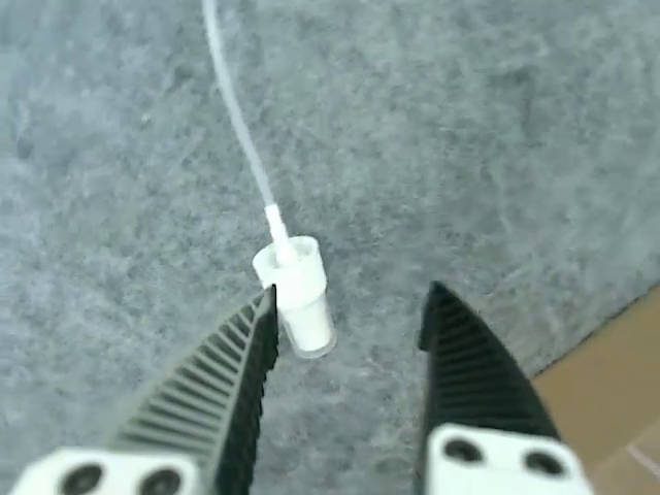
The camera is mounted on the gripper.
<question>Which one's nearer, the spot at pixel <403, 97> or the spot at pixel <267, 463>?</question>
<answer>spot at pixel <403, 97></answer>
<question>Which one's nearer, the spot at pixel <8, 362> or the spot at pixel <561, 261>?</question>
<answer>spot at pixel <8, 362></answer>
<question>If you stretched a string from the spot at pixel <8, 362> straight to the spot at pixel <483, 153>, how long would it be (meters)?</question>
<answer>0.194</answer>
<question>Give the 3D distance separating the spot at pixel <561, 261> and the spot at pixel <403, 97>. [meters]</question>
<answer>0.098</answer>
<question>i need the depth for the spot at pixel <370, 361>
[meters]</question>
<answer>0.196</answer>
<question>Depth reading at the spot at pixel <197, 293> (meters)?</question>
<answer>0.176</answer>
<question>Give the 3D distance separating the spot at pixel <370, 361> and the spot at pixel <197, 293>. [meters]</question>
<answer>0.077</answer>
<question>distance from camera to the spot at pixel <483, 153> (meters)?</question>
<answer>0.180</answer>
